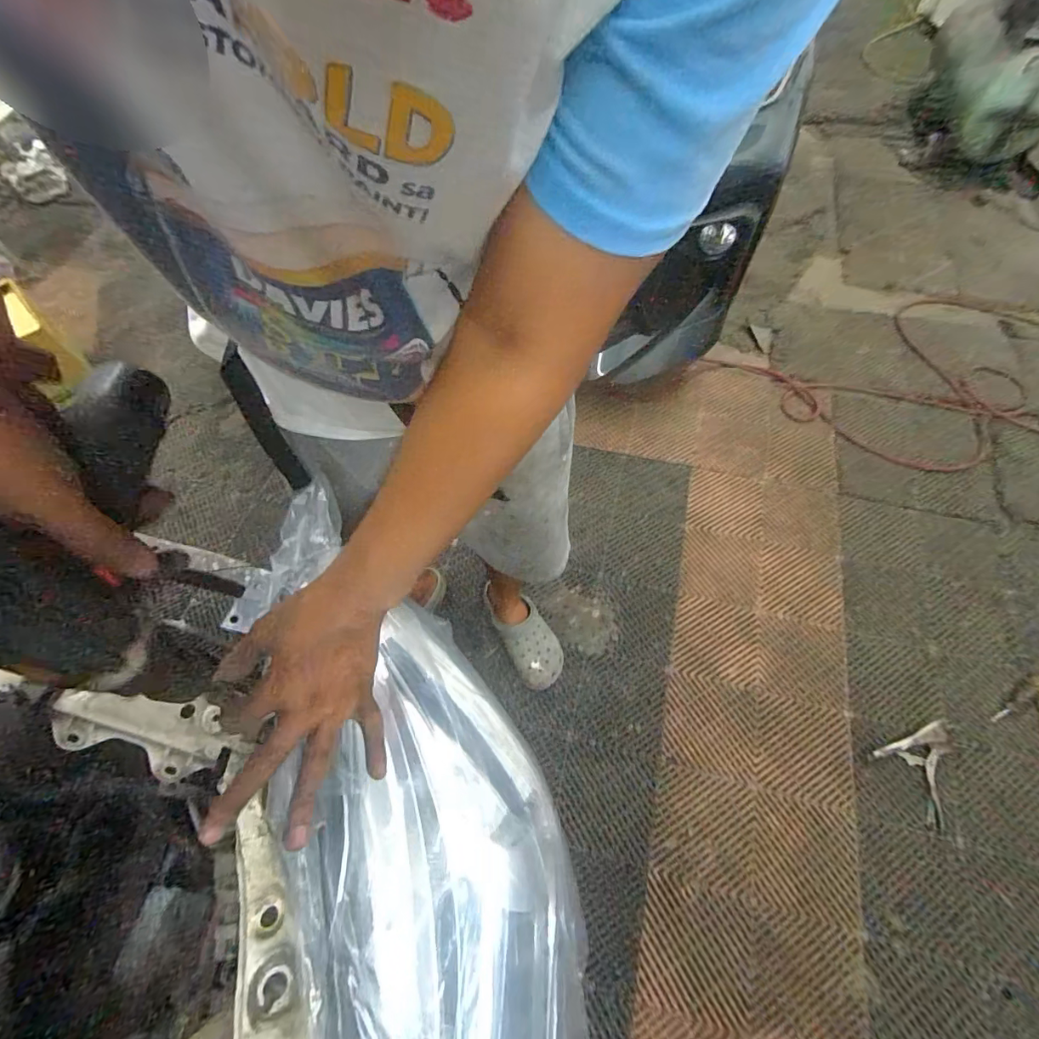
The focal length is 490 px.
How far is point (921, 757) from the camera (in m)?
1.007
